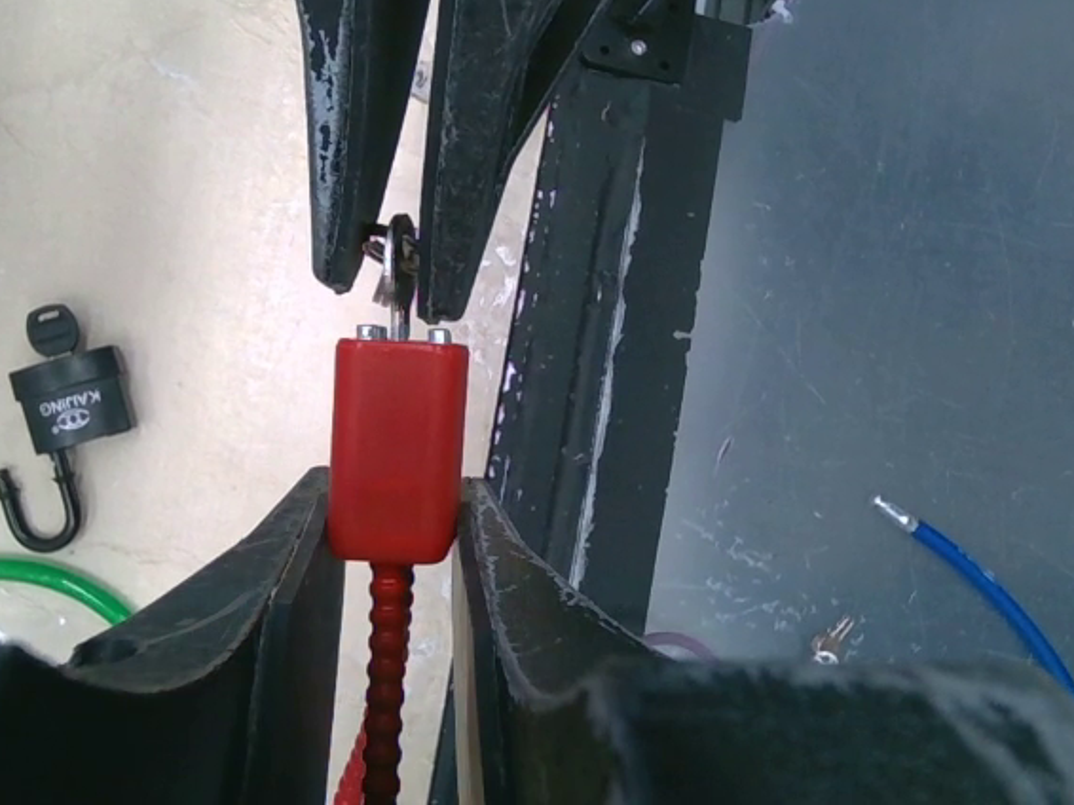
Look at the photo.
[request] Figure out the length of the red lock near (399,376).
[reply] approx. 1.2 inches
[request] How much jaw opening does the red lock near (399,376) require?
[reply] approx. 0.7 inches
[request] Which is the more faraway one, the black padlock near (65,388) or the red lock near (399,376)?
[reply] the black padlock
